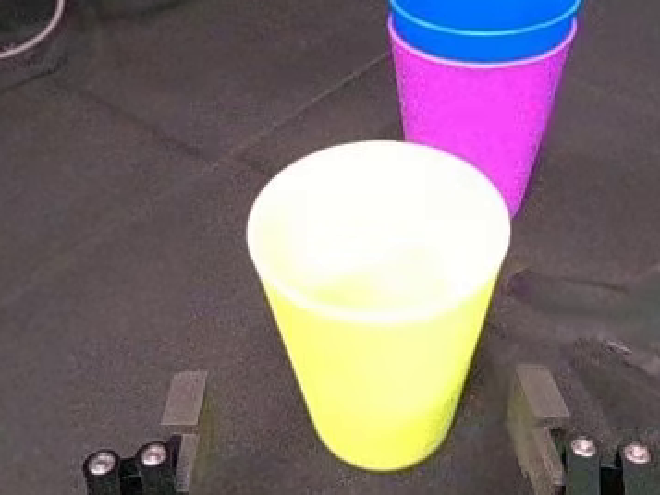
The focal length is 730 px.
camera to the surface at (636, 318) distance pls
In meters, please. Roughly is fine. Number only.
0.26

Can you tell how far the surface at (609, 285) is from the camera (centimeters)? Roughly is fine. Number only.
27

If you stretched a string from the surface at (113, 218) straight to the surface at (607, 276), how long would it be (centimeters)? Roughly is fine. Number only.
20

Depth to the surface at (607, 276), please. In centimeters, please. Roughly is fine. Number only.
27

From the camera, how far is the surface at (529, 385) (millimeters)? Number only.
175

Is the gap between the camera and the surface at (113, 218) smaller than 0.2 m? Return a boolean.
False

